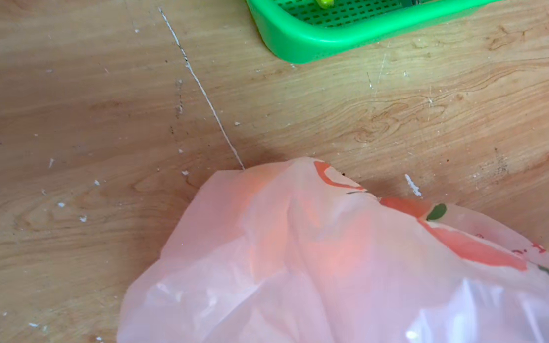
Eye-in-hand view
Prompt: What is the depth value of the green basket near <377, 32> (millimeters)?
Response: Depth: 269 mm.

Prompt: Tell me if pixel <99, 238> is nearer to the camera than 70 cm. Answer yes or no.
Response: Yes

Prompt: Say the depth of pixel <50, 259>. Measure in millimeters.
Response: Roughly 282 mm from the viewpoint.

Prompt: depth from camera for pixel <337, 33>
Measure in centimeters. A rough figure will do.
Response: Looks like 26 cm.

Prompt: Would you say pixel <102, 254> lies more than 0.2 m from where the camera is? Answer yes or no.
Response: Yes

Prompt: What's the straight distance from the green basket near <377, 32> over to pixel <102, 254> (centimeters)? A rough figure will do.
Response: It comes to 27 cm.

